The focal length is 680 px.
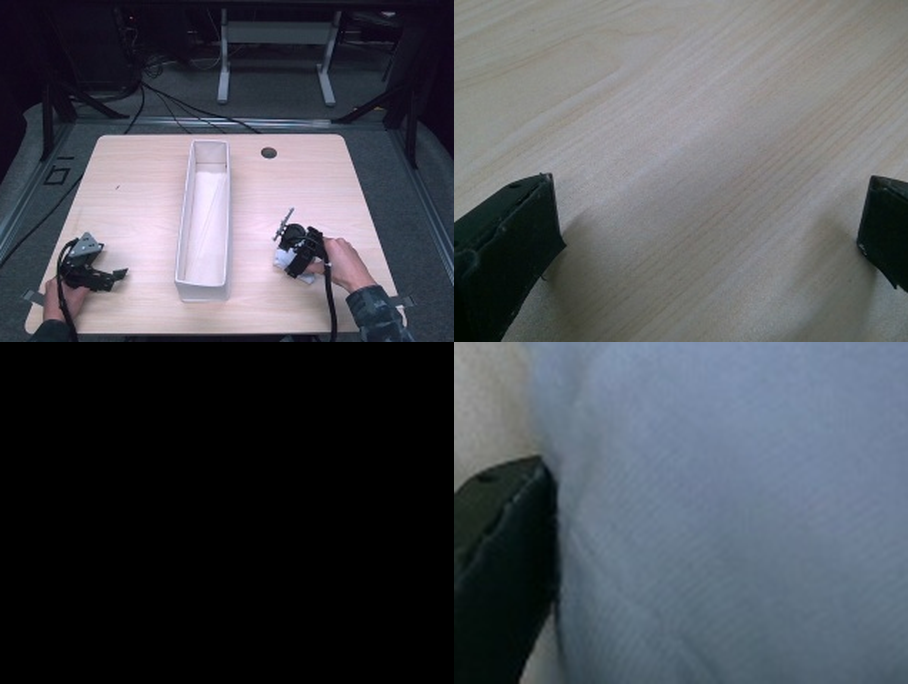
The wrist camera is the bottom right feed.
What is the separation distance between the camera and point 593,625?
83 millimetres

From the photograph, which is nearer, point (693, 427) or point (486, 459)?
point (693, 427)

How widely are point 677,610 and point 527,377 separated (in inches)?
1.86

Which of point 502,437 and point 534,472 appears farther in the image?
point 502,437

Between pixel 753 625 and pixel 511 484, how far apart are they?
33 millimetres

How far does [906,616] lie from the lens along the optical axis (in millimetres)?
77

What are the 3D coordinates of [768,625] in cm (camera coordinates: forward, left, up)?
(7.8, -1.0, -1.3)

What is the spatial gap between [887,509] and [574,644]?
0.133ft

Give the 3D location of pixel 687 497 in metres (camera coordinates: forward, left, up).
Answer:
(0.079, -0.001, 0.002)

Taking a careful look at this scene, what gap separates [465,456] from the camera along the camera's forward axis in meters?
0.109

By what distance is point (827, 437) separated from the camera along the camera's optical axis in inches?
3.03

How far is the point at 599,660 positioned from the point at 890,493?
0.129 feet

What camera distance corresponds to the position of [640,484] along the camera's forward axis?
8.0 centimetres

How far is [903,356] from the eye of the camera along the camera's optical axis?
3.04 inches

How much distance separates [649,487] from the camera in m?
0.080

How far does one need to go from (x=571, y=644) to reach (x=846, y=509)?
0.037 metres

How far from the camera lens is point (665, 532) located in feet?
0.262

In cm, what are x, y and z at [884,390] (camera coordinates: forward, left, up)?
(7.7, -2.4, 1.4)

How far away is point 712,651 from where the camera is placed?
80 mm

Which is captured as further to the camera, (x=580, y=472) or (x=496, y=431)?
(x=496, y=431)
